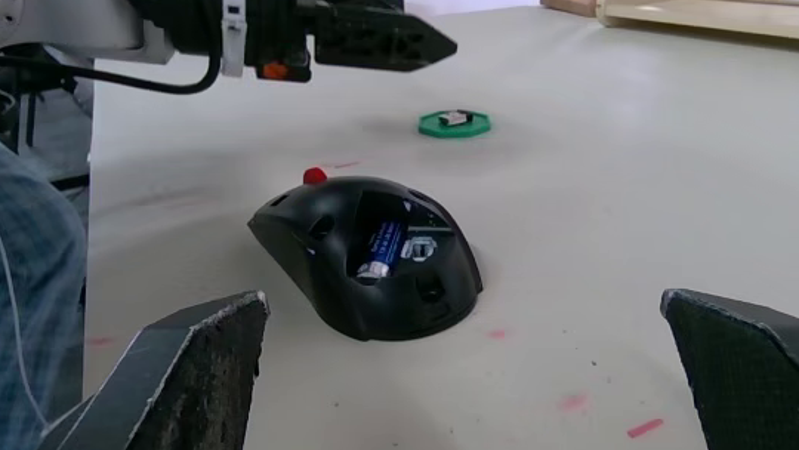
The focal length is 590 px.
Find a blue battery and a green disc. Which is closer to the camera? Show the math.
Blue battery: pixel (388, 239), depth ≈ 20.4 cm
Green disc: pixel (450, 122), depth ≈ 36.7 cm
Compare the depths: 20.4 < 36.7
Closer to the camera: blue battery
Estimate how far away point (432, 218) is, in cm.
21.2
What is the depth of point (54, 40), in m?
0.267
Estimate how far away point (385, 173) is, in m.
0.306
